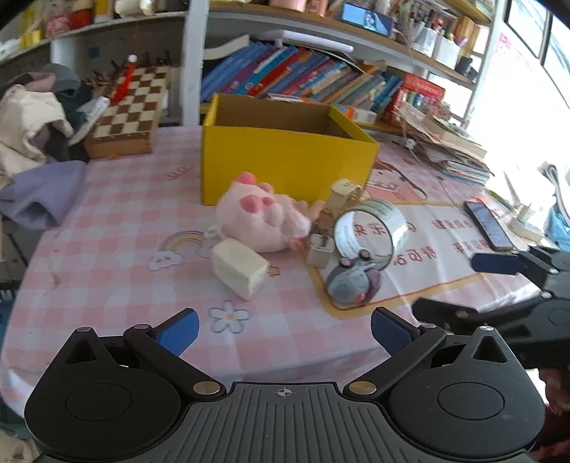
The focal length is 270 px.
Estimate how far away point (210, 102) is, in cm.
63.6
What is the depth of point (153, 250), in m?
0.285
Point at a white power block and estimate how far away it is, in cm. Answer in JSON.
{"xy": [239, 269], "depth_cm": 23.9}
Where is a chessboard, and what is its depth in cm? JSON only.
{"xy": [130, 110], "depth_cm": 43.1}
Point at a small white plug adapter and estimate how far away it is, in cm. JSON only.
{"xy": [321, 251], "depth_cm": 29.5}
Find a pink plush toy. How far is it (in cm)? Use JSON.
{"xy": [264, 217], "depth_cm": 26.7}
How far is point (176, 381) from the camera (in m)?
0.061
